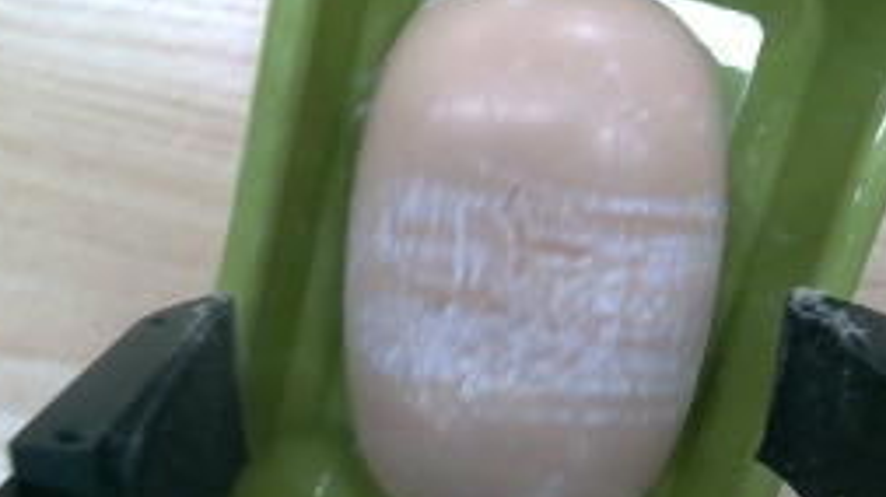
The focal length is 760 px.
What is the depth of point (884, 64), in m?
0.108
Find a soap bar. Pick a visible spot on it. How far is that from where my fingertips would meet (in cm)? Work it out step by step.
Where the fingertips would meet: pixel (524, 362), depth ≈ 11.2 cm
Soap bar: pixel (534, 222), depth ≈ 9.2 cm
Ahead = object depth - fingertip depth = 9.2 - 11.2 = -2.0 cm
Right of the fingertips ≈ 0.0 cm
Down from the fingertips ≈ -1.8 cm
Straight-line distance = √(ahead² + right² + down²) = √((-2.0)² + 0.0² + (-1.8)²) = 2.7 cm
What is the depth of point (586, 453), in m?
0.114
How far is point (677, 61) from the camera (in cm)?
9.2
